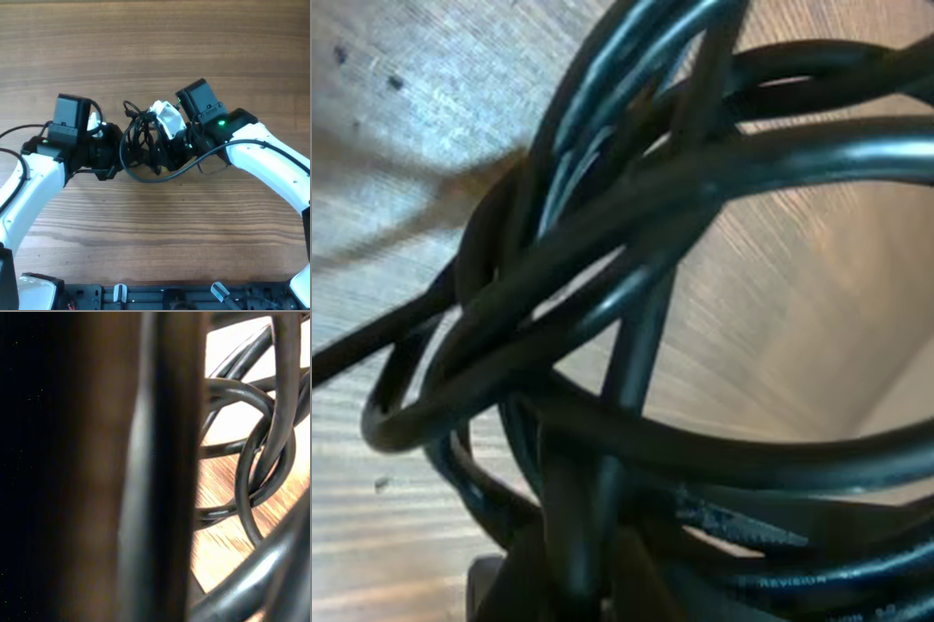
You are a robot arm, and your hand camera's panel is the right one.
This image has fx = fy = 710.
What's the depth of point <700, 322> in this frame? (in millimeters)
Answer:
About 346 millimeters
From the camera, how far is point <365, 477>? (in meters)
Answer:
About 0.226 meters
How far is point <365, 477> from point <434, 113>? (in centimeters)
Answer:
About 12.5 centimeters
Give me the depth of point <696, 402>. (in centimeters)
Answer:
About 40.4 centimeters
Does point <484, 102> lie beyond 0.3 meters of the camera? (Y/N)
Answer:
N
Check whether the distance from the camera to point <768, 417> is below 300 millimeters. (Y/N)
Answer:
N
